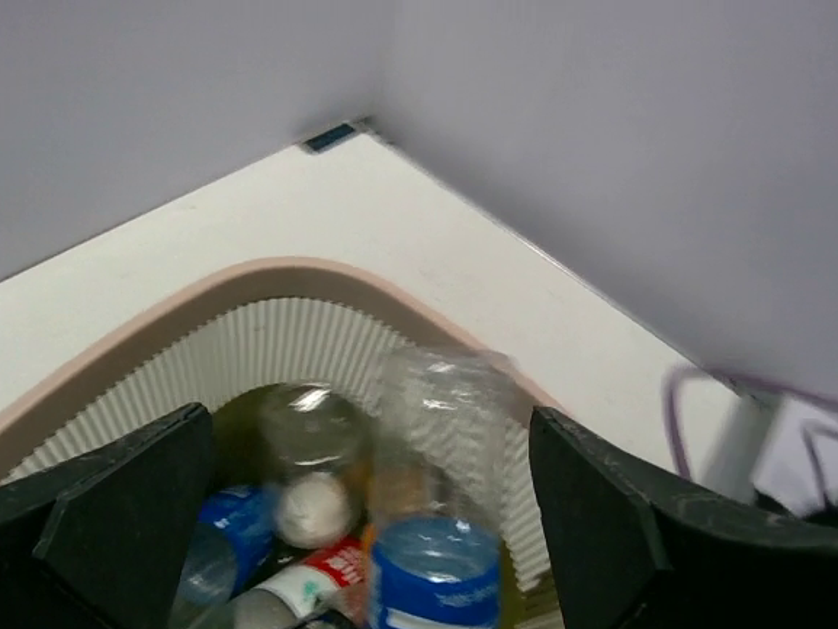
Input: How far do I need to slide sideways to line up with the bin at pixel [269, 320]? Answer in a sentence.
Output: The arm's lateral step to align the jaws with the bin at pixel [269, 320] is 0.062 meters left.
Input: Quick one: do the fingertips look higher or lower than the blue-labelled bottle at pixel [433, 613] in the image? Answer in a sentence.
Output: The fingertips are higher in the image.
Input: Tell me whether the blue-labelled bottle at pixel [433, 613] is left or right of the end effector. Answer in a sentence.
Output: The side of the gripper that the blue-labelled bottle at pixel [433, 613] is on is the right.
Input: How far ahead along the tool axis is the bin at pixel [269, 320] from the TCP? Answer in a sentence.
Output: The gripper's remaining advance to be level with the bin at pixel [269, 320] is 0.134 meters.
